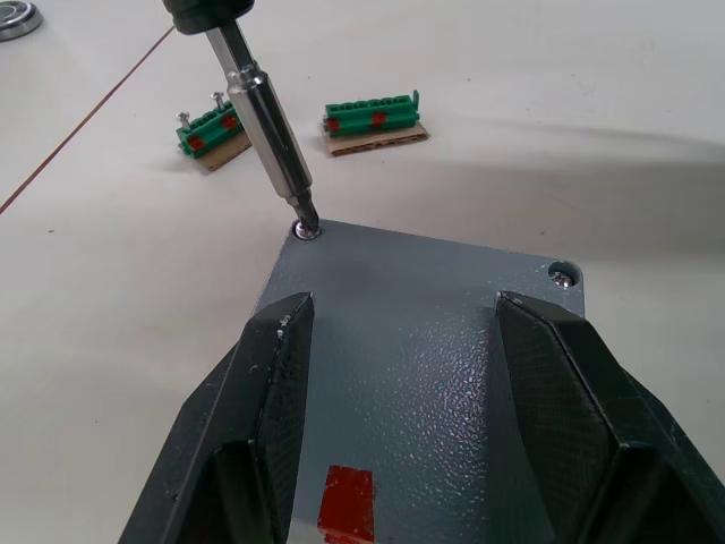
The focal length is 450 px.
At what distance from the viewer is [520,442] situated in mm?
82

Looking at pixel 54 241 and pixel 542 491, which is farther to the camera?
pixel 54 241

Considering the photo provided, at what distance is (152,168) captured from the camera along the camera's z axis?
228 mm

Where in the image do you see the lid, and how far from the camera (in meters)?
(429, 341), 0.102 meters

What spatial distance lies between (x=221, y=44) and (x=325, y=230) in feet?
0.167

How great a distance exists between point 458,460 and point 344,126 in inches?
6.95

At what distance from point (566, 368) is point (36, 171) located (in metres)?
0.270

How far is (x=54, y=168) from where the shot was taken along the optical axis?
233 millimetres

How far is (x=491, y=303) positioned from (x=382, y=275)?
0.090ft

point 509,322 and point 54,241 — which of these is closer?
point 509,322

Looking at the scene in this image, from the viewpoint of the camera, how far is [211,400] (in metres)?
0.064

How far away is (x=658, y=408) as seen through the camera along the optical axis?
6.0 centimetres

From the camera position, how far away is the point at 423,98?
0.822ft

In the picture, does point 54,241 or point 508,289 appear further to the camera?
point 54,241

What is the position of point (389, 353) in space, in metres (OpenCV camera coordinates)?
(0.006, 0.018, 0.101)

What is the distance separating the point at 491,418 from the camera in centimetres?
8.6

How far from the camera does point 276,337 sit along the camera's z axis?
0.239 feet

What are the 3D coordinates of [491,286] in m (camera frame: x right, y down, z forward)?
(0.030, 0.004, 0.105)
